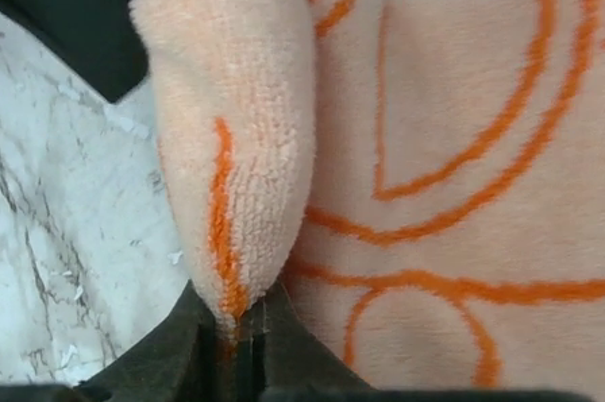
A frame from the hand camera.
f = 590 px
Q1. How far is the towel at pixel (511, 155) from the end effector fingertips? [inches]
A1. Around 3.0 inches to the towel at pixel (511, 155).

